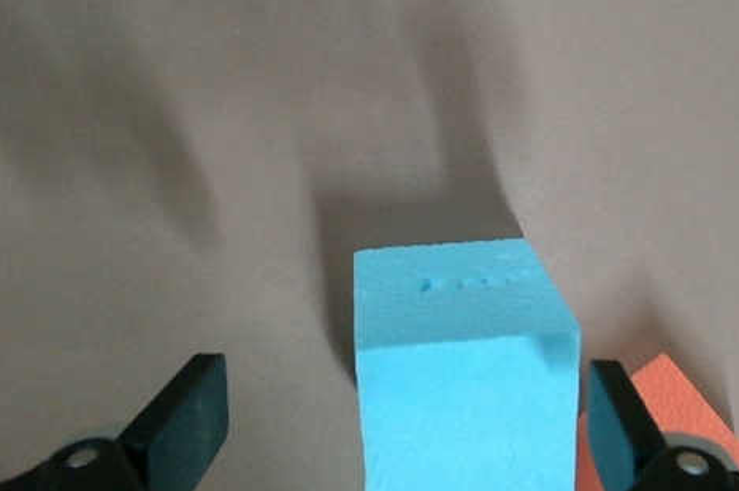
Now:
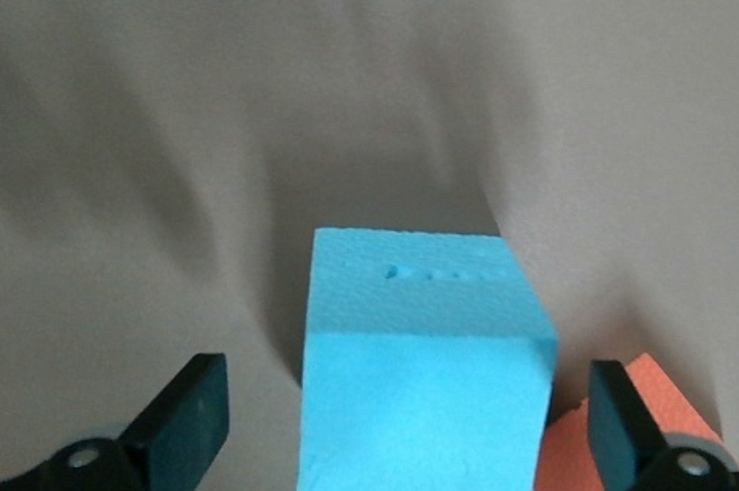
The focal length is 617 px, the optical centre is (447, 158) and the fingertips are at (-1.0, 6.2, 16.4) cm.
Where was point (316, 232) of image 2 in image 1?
[354, 255]
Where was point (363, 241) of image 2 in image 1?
[398, 258]
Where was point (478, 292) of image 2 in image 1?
[504, 294]
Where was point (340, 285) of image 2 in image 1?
[380, 304]
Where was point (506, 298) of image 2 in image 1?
[531, 297]
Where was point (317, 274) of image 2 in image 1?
[359, 296]
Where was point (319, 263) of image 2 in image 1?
[360, 285]
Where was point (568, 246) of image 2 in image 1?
[593, 252]
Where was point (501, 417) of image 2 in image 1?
[534, 404]
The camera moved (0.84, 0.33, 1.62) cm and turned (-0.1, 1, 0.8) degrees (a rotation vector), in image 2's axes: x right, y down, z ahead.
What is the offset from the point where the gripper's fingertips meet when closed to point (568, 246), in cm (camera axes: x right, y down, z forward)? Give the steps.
Match in image 1: (593, 252)
Lens distortion: small
Without the rotation = (593, 252) rotated by (0.1, -1, -0.8) degrees = (583, 249)
Shift in x = 583 - 568 = 15 px
Pixels from centre = 583 - 447 = 136 px
Depth = (focal length · move right - pixels from centre · move ahead) / shift = (617 · 0.84 - 136 · 1.62) / 15 = (518.28 - 220.32) / 15 = 297.96 / 15 = 19.9 cm
Right of the camera = (x - centre x) · depth / focal length = (568 - 447) · 19.9 / 617 = 3.9 cm
Down from the camera = (y - centre y) · depth / focal length = (246 - 158) · 19.9 / 617 = 2.8 cm
From the fingertips = (right, down, depth) - fingertips = (3.9, 2.8, 19.9) - (-1.0, 6.2, 16.4) = (4.9, -3.4, 3.5) cm
Between the fingers? no
